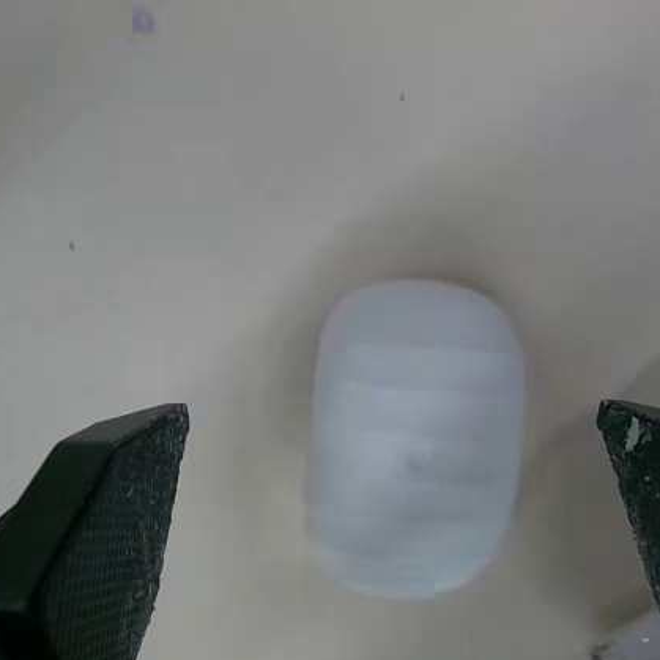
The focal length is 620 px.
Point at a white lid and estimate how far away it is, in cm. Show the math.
Location: (416, 457)
Edge pixels: (403, 599), (429, 281)
Span in the image = √((429 - 403)² + (599 - 281)²) = 319 px
Real span ≈ 6.2 cm
Depth = focal length × real span / span in the image = 620 × 6.2 / 319 = 12.1 cm
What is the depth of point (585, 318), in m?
0.117
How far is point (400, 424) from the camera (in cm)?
11.8
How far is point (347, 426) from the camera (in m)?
0.119
